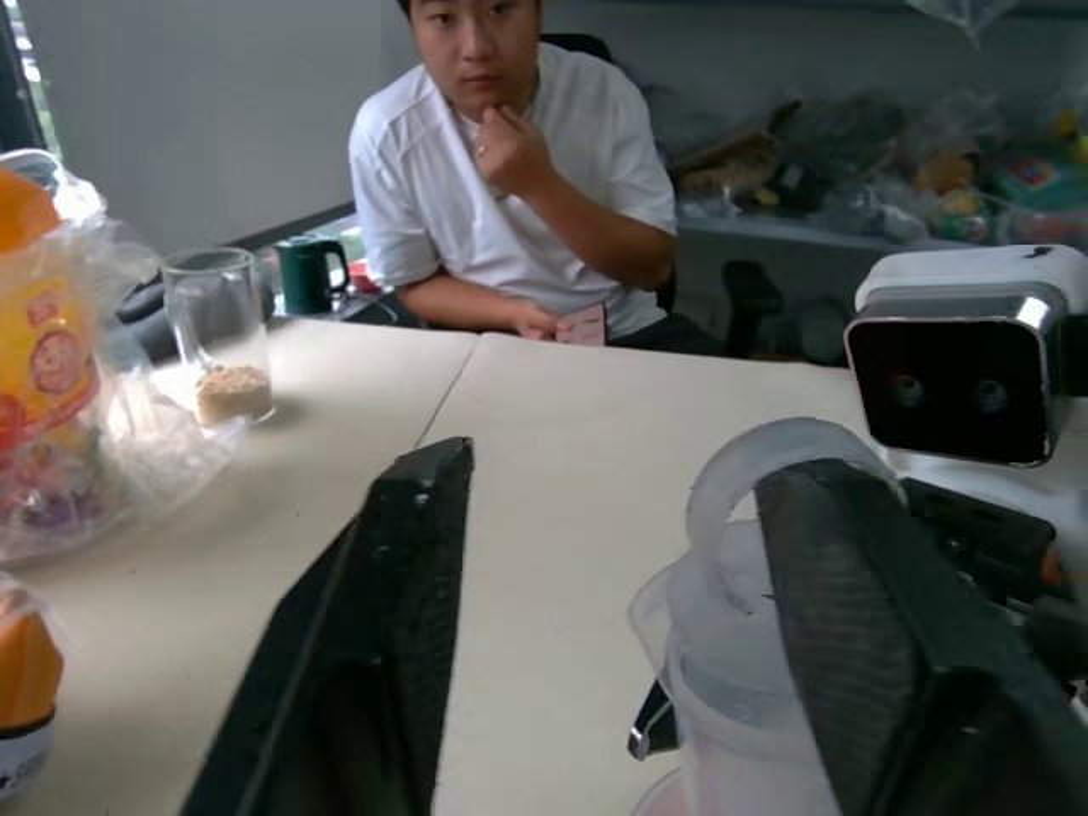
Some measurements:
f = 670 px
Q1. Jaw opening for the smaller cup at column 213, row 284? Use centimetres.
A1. The width of the smaller cup at column 213, row 284 is 6.6 centimetres.

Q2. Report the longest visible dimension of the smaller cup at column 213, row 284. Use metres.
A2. The longest side of the smaller cup at column 213, row 284 is approximately 0.135 metres.

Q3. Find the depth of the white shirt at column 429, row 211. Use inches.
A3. Looking through the camera, the white shirt at column 429, row 211 is about 37.9 inches away.

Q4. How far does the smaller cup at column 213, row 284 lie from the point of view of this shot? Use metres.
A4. The smaller cup at column 213, row 284 appears at a camera distance of 0.498 metres.

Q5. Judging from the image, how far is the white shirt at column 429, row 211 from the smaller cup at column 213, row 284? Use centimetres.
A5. Straight-line distance, the white shirt at column 429, row 211 to the smaller cup at column 213, row 284: 50.9 centimetres.

